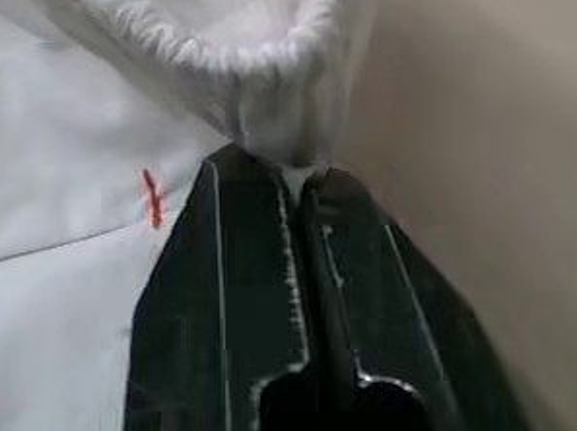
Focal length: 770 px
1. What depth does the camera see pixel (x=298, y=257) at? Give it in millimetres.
Pixel (x=298, y=257) sits about 69 millimetres away.
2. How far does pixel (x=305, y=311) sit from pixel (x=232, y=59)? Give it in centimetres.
Roughly 2.2 centimetres.
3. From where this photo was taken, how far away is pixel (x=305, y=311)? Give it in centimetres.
The depth is 6.5 centimetres.
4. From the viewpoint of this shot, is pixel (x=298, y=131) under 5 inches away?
yes
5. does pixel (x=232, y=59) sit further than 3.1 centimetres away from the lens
yes
